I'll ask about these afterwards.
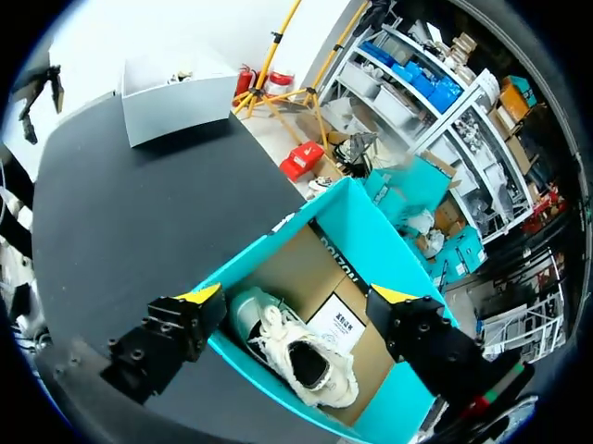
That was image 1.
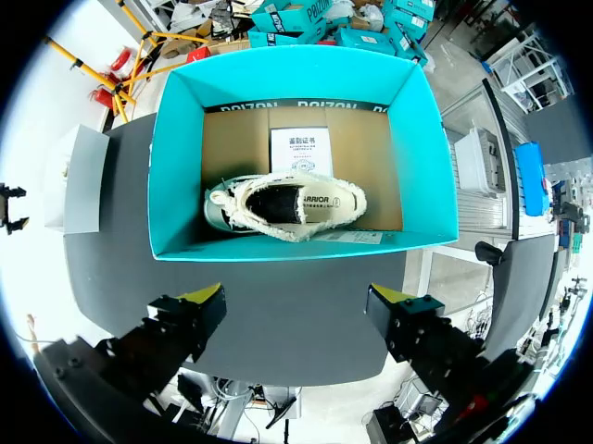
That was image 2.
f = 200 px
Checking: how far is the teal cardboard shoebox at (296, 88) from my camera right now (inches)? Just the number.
11.2
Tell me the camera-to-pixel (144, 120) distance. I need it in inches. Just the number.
13.5
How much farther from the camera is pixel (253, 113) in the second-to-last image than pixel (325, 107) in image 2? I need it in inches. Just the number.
56.1
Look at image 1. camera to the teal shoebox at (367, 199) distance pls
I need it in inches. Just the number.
11.6
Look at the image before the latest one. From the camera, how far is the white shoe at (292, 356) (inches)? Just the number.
8.4
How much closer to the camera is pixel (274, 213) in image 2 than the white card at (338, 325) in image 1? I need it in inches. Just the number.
2.5
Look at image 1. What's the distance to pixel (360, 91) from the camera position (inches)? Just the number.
64.3
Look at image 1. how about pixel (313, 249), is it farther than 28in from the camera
no
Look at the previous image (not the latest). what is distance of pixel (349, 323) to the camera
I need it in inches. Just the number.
13.5
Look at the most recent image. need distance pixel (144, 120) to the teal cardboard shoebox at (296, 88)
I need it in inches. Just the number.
16.0
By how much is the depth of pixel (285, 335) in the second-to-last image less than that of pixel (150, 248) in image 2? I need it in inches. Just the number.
5.2
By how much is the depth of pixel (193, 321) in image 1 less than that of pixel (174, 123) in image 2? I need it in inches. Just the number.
6.4
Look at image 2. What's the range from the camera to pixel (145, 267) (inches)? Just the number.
13.7
